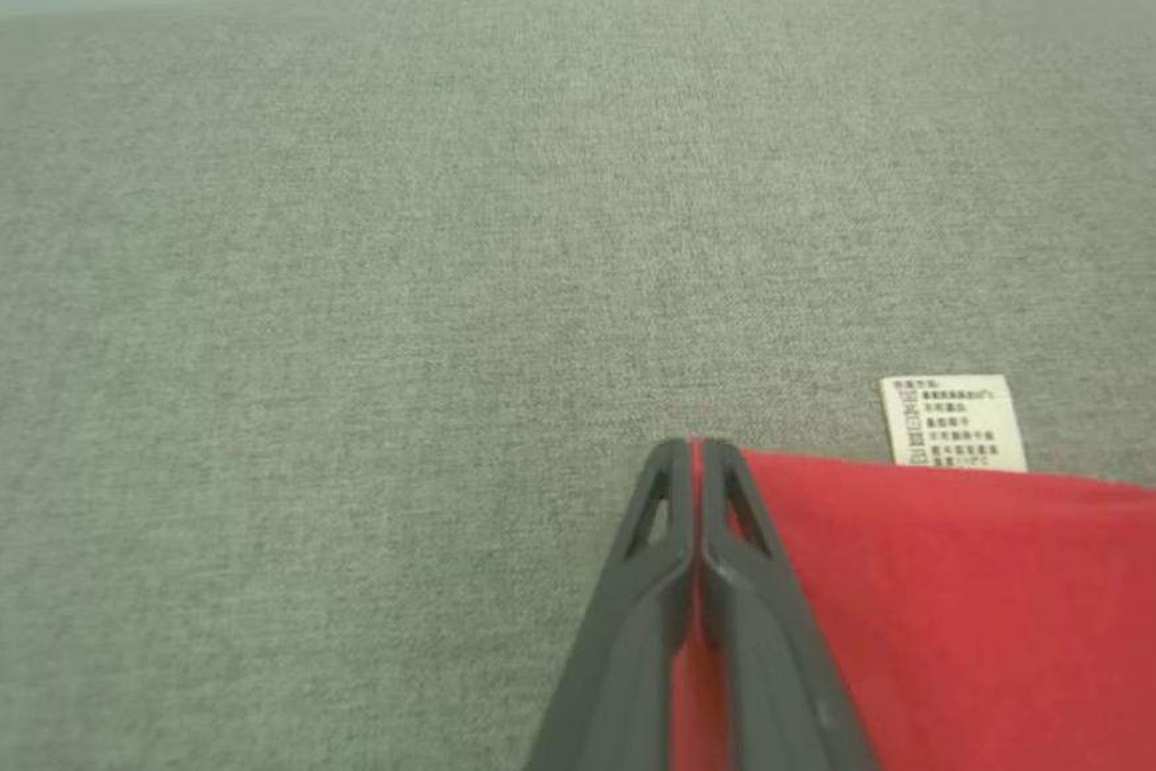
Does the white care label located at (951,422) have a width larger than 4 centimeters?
no

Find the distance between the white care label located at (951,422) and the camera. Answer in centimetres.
12.5 centimeters

